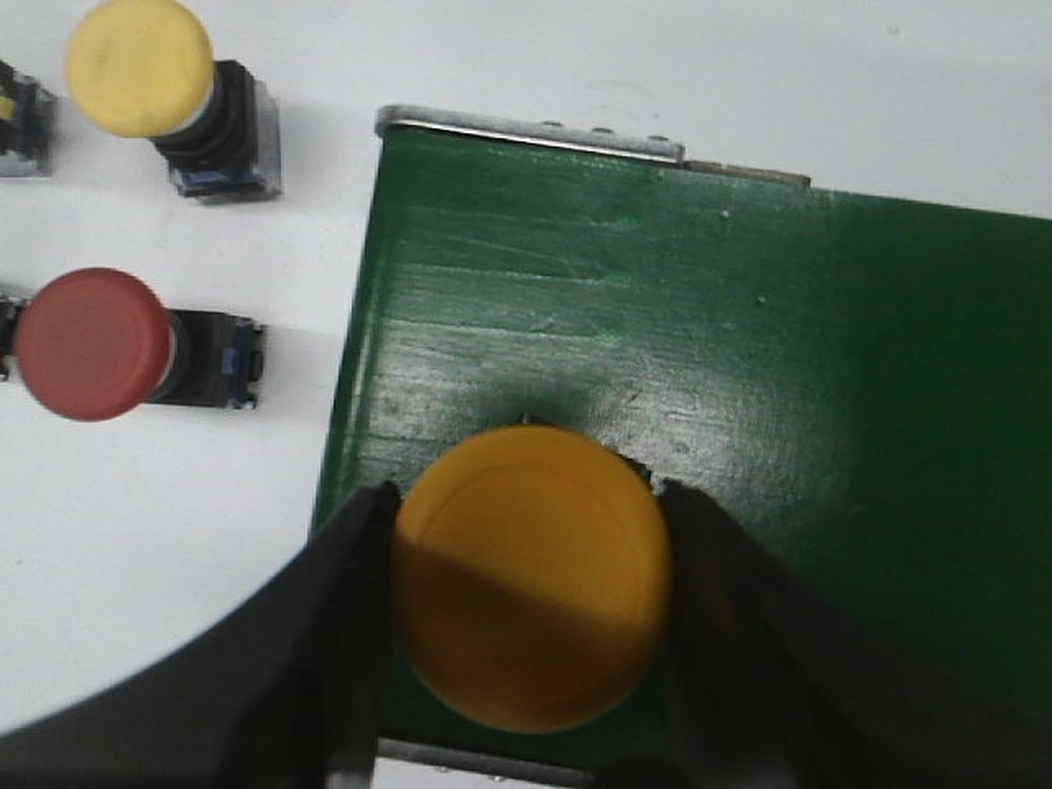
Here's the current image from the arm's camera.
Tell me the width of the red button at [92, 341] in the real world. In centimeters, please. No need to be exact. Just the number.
4

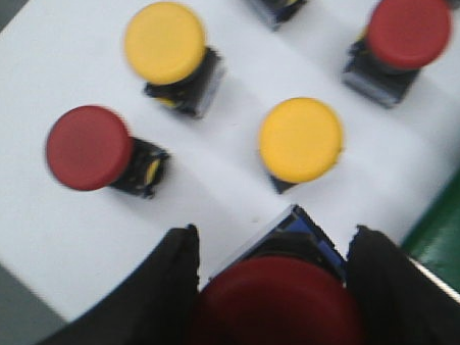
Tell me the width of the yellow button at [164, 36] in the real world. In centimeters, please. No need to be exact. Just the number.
4

